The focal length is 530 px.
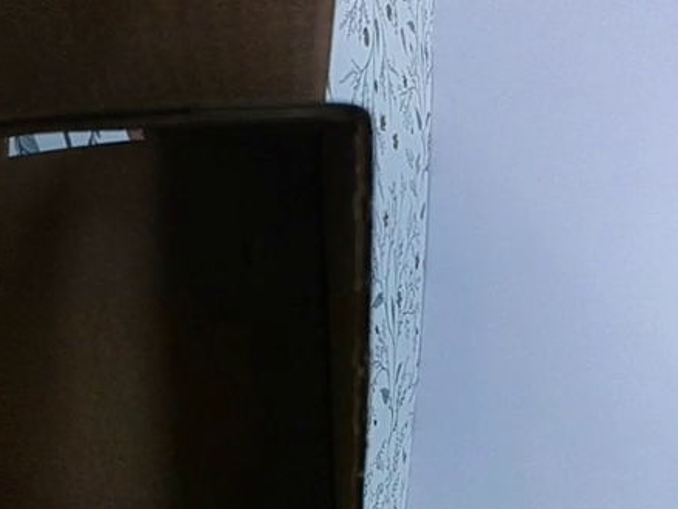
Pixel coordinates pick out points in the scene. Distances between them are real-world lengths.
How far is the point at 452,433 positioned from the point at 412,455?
0.057 m

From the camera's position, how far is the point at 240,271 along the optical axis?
11.7 centimetres

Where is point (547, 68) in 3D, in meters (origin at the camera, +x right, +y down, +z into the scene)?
(0.235, -0.214, 0.546)

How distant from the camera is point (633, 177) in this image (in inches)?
20.04

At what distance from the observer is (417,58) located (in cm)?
52.9

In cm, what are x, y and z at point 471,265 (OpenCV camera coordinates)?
(14.6, 1.1, 57.4)

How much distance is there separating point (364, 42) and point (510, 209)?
27.0cm

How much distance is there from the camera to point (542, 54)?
54.9cm

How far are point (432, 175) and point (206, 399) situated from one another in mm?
507

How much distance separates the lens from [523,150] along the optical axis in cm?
55.6

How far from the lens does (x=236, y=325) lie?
119 mm

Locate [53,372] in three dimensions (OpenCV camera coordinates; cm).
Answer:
(-7.2, 2.9, 11.7)

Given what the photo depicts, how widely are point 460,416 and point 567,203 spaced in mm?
267

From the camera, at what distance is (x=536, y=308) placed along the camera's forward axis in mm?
545

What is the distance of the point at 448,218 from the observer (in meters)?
0.585

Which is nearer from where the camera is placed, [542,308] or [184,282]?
[184,282]

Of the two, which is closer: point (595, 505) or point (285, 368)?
point (285, 368)

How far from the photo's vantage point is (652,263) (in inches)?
19.63

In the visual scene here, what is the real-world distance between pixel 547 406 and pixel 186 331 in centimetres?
51.5

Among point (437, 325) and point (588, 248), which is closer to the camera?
point (588, 248)

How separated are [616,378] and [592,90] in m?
0.319
